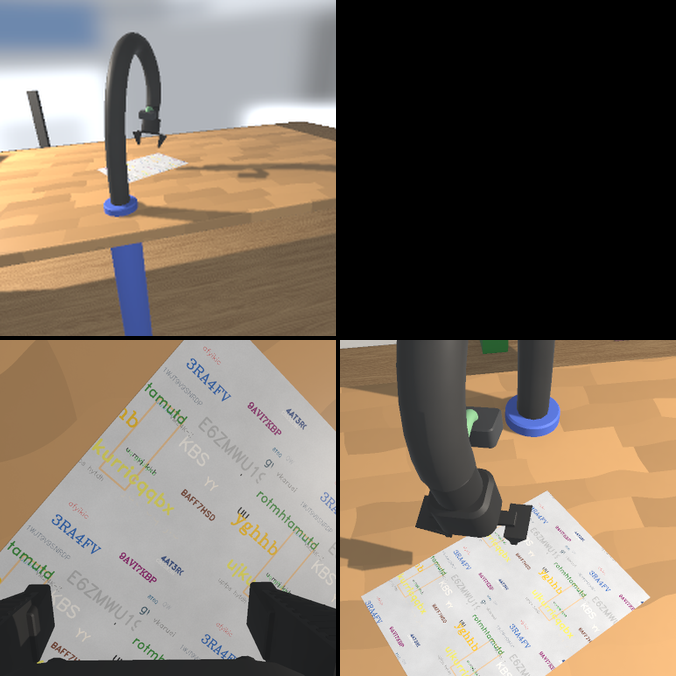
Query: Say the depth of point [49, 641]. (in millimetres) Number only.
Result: 193
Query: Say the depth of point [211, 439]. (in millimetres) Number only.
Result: 203
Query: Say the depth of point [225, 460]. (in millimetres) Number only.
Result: 207
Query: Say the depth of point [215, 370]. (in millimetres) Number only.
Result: 200
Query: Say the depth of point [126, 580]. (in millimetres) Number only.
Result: 200
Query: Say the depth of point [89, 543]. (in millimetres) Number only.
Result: 193
